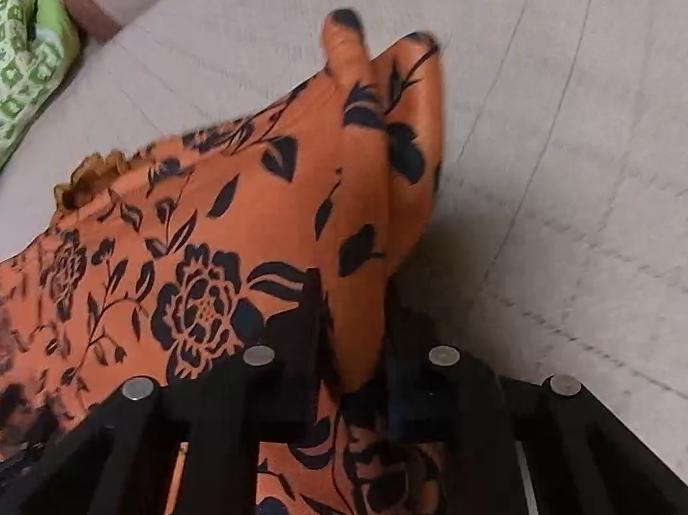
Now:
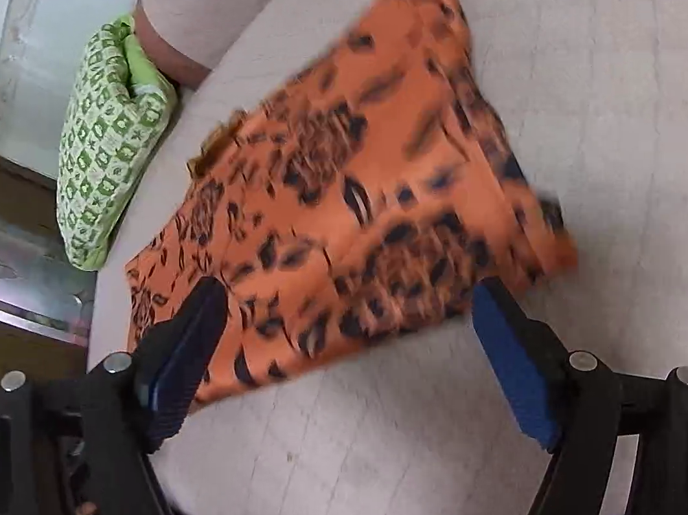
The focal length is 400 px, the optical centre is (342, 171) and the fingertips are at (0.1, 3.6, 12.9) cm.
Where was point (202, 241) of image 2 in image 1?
[61, 311]
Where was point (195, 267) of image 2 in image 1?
[53, 340]
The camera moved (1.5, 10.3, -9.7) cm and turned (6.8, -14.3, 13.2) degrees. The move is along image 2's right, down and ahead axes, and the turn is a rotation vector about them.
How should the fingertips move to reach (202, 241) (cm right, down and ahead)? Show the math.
In image 1: (61, 311)
Lens distortion: too large to triangulate
Estimated depth ~ 33.9 cm
Right of the camera ~ -12.5 cm
Down from the camera ~ 6.3 cm
From the fingertips = (right, down, depth) - fingertips = (-12.5, 6.3, 33.9) - (0.1, 3.6, 12.9) = (-12.6, 2.7, 21.0) cm
Is that point where the fingertips would close? no
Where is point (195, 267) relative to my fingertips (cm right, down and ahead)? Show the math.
In image 1: (53, 340)
Lens distortion: too large to triangulate
Estimated depth ~ 32.6 cm
Right of the camera ~ -12.8 cm
Down from the camera ~ 8.4 cm
From the fingertips = (right, down, depth) - fingertips = (-12.8, 8.4, 32.6) - (0.1, 3.6, 12.9) = (-12.9, 4.8, 19.7) cm
Is that point where the fingertips would close? no
